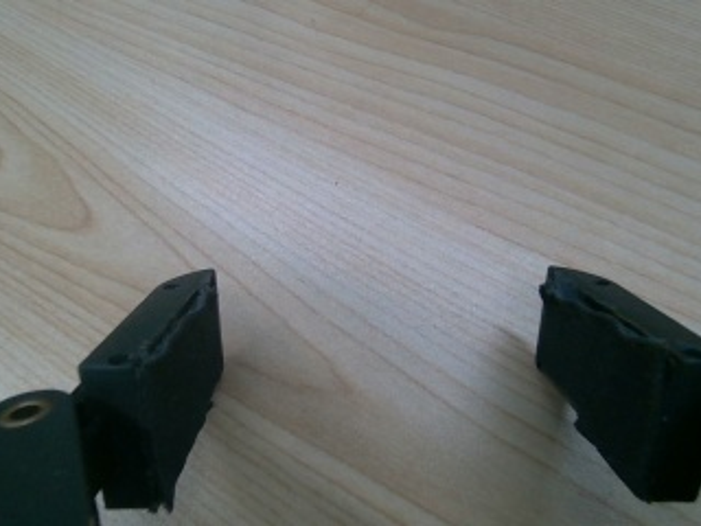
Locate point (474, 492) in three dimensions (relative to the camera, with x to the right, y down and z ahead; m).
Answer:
(0.024, 0.045, 0.094)

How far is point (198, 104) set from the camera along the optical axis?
146mm

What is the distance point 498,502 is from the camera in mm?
93

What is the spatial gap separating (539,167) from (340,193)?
0.189ft

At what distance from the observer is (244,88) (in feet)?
0.492

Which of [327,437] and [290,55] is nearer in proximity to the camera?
[327,437]

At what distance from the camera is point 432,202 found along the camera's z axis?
0.423ft

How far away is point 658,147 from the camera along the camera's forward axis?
14.1 cm

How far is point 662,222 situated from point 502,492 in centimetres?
8.5

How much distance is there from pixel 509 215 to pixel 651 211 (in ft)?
0.128

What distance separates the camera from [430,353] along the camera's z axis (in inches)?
4.24

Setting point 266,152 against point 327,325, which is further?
point 266,152

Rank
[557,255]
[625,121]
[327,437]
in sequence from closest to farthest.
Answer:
[327,437] → [557,255] → [625,121]

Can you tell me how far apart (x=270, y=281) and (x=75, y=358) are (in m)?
0.046

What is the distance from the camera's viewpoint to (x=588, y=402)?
0.250 feet

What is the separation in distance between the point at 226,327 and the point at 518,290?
0.070 meters

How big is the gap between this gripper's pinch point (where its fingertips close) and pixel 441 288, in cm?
1.6

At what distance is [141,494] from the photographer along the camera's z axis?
63 millimetres

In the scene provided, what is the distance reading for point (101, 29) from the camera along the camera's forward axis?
16.4 centimetres

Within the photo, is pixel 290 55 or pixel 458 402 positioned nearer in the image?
pixel 458 402

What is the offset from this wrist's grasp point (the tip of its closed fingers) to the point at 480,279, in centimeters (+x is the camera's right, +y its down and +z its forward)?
(2.5, -0.2, 0.5)

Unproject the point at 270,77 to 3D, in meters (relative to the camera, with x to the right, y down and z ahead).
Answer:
(-0.026, -0.060, 0.153)

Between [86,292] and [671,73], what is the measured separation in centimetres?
18.8

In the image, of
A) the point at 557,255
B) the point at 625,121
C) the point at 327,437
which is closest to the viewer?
the point at 327,437

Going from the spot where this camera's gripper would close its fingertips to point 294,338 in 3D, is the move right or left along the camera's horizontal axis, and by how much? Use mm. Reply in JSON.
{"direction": "left", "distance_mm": 19}

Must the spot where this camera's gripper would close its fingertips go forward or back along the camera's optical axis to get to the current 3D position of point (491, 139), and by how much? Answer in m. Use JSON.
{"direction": "forward", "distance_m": 0.029}

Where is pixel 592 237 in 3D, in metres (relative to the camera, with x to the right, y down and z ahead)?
(0.063, -0.007, 0.125)
